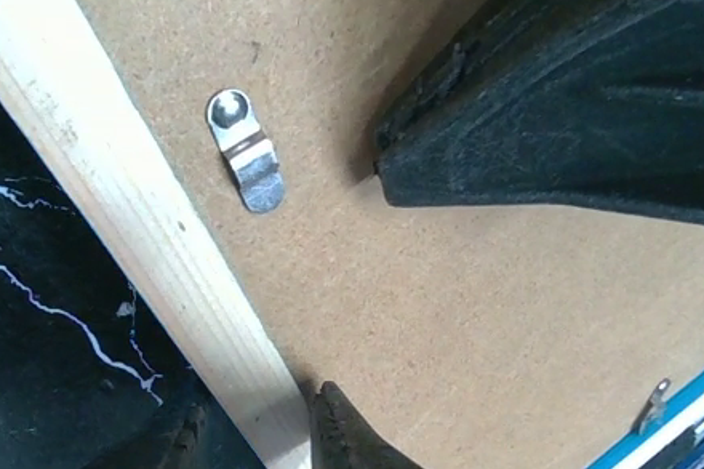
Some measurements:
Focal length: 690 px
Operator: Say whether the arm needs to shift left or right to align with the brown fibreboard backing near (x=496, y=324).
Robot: From what I can see, right.
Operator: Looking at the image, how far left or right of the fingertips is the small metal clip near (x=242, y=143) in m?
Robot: 0.002m left to line up with the small metal clip near (x=242, y=143).
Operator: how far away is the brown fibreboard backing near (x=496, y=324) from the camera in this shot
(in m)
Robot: 0.172m, roughly.
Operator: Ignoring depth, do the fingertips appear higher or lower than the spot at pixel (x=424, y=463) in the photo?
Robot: In the photo, the fingertips appear higher than the spot at pixel (x=424, y=463).
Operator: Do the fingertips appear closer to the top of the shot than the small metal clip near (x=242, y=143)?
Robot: No.
